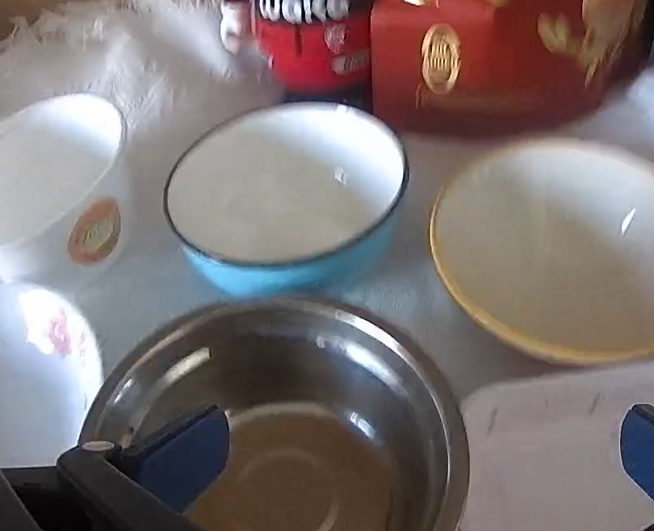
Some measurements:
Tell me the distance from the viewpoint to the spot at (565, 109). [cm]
43.0
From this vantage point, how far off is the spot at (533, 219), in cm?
33.3
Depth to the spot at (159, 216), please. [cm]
42.5
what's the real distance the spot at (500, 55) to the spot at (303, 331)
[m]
0.240
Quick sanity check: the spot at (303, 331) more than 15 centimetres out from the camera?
Yes.
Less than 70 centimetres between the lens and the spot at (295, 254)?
Yes.
